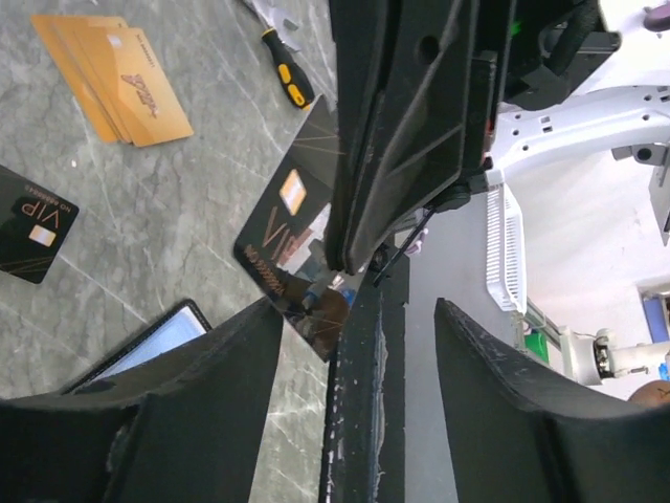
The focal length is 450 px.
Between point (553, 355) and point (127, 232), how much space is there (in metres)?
0.94

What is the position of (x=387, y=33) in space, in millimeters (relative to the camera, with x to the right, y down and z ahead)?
(19, -78, 160)

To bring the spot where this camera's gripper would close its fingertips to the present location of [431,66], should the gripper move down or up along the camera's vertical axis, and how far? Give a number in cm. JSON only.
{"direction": "up", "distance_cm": 8.2}

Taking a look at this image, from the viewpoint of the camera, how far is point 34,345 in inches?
10.05

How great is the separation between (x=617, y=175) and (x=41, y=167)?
1.48 m

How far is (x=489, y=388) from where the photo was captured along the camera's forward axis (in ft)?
0.25

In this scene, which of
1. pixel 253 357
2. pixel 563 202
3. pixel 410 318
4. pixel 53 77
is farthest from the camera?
pixel 563 202

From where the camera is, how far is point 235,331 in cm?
10.9

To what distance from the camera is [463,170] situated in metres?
0.20

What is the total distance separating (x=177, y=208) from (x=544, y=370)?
0.31 m

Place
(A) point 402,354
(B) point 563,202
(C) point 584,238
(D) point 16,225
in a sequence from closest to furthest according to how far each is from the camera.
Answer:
(D) point 16,225 → (A) point 402,354 → (B) point 563,202 → (C) point 584,238

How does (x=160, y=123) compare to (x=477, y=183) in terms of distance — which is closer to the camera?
(x=160, y=123)

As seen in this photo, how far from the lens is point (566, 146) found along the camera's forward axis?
1.366 feet

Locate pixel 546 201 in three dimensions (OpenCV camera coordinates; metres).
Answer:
(0.720, -0.169, 1.473)

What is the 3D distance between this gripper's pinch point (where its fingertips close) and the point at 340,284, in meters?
0.02

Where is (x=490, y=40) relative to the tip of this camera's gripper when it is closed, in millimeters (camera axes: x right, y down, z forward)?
(55, -104, 28)

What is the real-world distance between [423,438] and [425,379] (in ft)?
0.23

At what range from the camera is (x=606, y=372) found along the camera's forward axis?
976mm

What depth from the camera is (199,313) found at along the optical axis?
0.33 metres

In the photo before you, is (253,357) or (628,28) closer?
(253,357)

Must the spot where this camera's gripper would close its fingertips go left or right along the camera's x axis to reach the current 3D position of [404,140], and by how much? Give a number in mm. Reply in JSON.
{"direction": "right", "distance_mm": 19}

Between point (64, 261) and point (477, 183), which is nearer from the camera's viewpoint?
point (64, 261)

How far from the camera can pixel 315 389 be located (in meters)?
0.41

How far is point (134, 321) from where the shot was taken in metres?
0.30

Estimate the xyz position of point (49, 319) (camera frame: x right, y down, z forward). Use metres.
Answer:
(-0.158, 0.038, 0.264)

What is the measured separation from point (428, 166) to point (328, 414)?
29.4 centimetres

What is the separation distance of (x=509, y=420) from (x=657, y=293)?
104.70 inches
